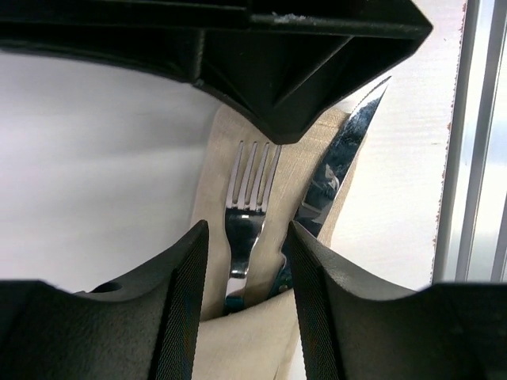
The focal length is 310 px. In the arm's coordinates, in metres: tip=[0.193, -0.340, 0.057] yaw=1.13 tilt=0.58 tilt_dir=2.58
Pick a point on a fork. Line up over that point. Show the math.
Fork: at (245, 217)
Going straight down, the gripper lands at: (244, 211)
Gap right in the picture ~ 0.001 m
Gap up in the picture ~ -0.003 m
Picture right, in the arm's axes = (cos(yaw), sin(yaw)) = (cos(1.13), sin(1.13)) = (0.427, 0.904)
Picture up, in the arm's axes = (-sin(yaw), cos(yaw)) = (-0.904, 0.427)
Move = gap right * picture right + gap up * picture up = 0.001 * (0.427, 0.904) + (-0.003) * (-0.904, 0.427) = (0.003, 0.000) m
Goal = tip + move = (0.193, -0.340) + (0.003, 0.000) = (0.196, -0.340) m
Distance to move = sqrt(0.003**2 + 0.000**2) = 0.003 m
Lined up to begin with (within 0.02 m)? 0.003 < 0.02, so yes
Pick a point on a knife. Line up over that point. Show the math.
Knife: at (314, 209)
Going straight down, the gripper lands at: (244, 211)
Gap right in the picture ~ 0.039 m
Gap up in the picture ~ 0.001 m
Picture right, in the arm's axes = (cos(yaw), sin(yaw)) = (cos(1.13), sin(1.13)) = (0.427, 0.904)
Picture up, in the arm's axes = (-sin(yaw), cos(yaw)) = (-0.904, 0.427)
Move = gap right * picture right + gap up * picture up = 0.039 * (0.427, 0.904) + 0.001 * (-0.904, 0.427) = (0.016, 0.036) m
Goal = tip + move = (0.193, -0.340) + (0.016, 0.036) = (0.209, -0.304) m
Distance to move = sqrt(0.016**2 + 0.036**2) = 0.039 m
Lined up to begin with (within 0.02 m)? 0.039 >= 0.02, so no
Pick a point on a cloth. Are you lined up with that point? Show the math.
Cloth: at (247, 344)
Going straight down, the gripper lands at: (244, 211)
Gap right in the picture ~ 0.002 m
Gap up in the picture ~ -0.091 m
Picture right, in the arm's axes = (cos(yaw), sin(yaw)) = (cos(1.13), sin(1.13)) = (0.427, 0.904)
Picture up, in the arm's axes = (-sin(yaw), cos(yaw)) = (-0.904, 0.427)
Move = gap right * picture right + gap up * picture up = 0.002 * (0.427, 0.904) + (-0.091) * (-0.904, 0.427) = (0.083, -0.037) m
Goal = tip + move = (0.193, -0.340) + (0.083, -0.037) = (0.276, -0.377) m
Distance to move = sqrt(0.083**2 + (-0.037)**2) = 0.091 m
Lined up (within 0.02 m)? 0.091 >= 0.02, so no
